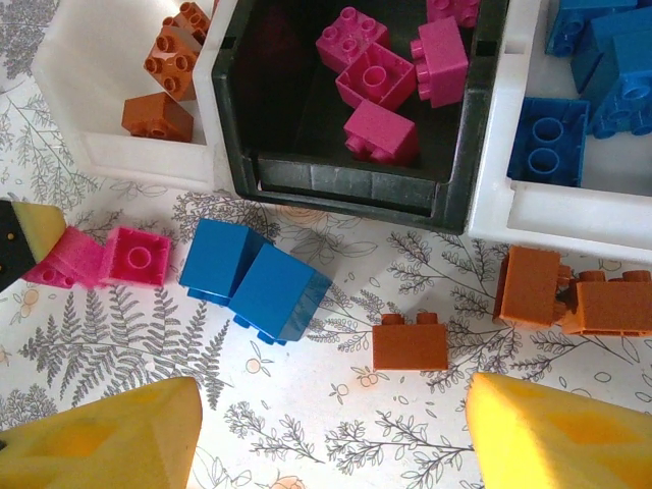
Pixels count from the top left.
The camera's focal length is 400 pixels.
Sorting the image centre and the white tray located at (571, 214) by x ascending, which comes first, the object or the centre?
the centre
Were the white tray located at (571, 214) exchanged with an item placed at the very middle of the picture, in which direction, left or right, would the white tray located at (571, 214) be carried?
left
